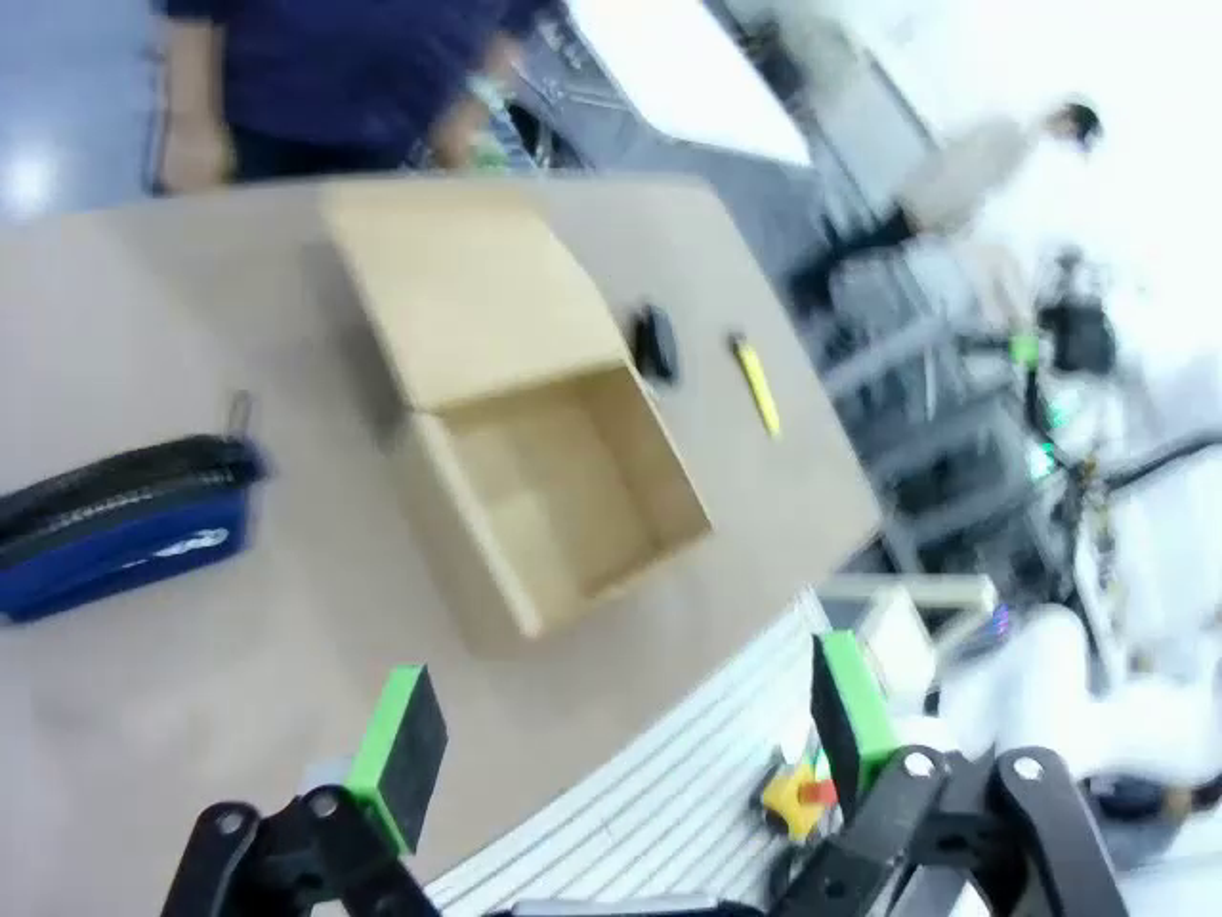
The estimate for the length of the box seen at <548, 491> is 419 millimeters.
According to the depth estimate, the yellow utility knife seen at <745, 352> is 915 millimeters from the camera.
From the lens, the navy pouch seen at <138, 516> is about 333 millimeters away.
